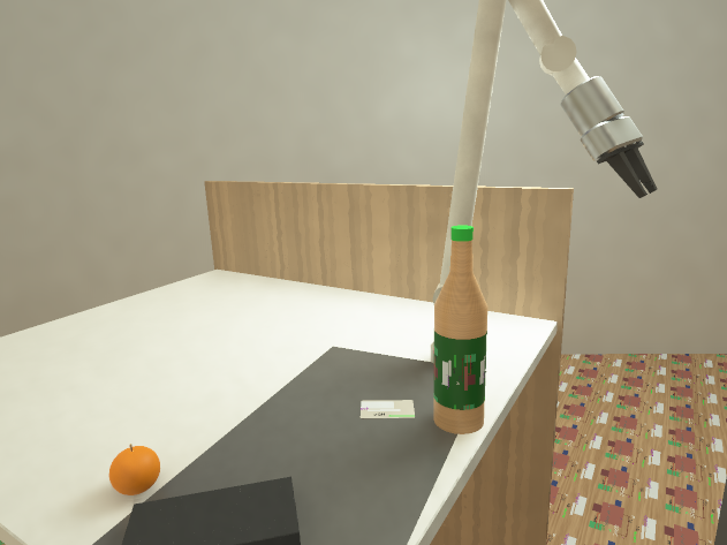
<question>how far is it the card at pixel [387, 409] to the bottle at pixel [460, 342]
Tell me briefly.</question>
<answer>Straight line: 19.0 cm.</answer>
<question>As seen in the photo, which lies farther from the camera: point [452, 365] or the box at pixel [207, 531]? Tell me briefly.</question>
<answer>Point [452, 365], by depth.</answer>
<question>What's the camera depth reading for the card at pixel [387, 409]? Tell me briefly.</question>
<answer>80.2 cm.</answer>
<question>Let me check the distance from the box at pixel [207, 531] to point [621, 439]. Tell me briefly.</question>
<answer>Around 221.9 cm, point to point.</answer>
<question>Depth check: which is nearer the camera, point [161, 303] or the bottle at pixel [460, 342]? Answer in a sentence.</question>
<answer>That would be the bottle at pixel [460, 342].</answer>
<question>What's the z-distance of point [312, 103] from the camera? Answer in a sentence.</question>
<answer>It's roughly 280.4 cm from the lens.</answer>
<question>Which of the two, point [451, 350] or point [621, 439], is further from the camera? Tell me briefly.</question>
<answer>Looks like point [621, 439].</answer>
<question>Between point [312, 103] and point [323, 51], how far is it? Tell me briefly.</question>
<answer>Looks like 27.8 cm.</answer>
